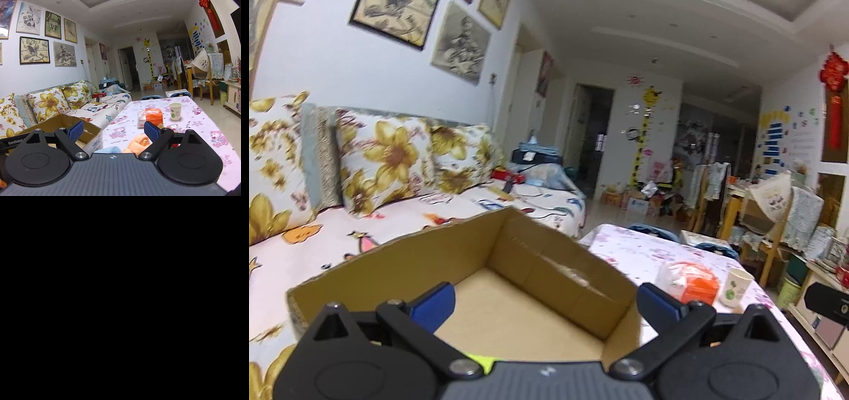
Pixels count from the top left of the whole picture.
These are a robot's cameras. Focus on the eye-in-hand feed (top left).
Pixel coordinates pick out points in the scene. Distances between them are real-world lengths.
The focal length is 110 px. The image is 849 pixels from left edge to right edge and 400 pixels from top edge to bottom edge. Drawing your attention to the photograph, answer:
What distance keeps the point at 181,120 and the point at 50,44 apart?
2.12 metres

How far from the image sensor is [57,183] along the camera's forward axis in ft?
0.12

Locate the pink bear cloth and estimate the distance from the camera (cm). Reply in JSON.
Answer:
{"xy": [203, 128], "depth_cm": 33.7}

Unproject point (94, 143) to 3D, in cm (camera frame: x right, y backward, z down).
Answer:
(-5.3, -29.9, 11.7)

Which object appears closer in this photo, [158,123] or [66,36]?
[158,123]

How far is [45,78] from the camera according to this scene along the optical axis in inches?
59.23

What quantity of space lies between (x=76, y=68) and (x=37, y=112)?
1.40 meters

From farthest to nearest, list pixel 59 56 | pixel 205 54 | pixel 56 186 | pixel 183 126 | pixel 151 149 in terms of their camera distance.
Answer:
pixel 59 56
pixel 205 54
pixel 183 126
pixel 151 149
pixel 56 186

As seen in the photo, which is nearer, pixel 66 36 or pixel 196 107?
pixel 196 107

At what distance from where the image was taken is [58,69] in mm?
1745

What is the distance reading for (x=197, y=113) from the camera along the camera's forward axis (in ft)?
1.54

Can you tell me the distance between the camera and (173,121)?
481 millimetres

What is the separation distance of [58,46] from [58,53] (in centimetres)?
15.1

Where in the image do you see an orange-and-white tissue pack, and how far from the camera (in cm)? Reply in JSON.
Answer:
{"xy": [151, 116], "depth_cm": 47.4}

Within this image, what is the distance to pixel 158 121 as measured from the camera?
18.09 inches

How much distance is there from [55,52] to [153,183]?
215.7 centimetres

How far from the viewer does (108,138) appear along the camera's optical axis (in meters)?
0.47

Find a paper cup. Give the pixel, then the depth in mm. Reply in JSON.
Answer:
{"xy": [175, 111], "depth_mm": 479}

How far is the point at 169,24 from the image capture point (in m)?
2.50

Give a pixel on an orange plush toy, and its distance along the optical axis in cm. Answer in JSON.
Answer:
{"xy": [138, 143], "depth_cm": 31.2}

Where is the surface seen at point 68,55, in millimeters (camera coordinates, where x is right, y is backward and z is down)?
(-896, -1986, -916)
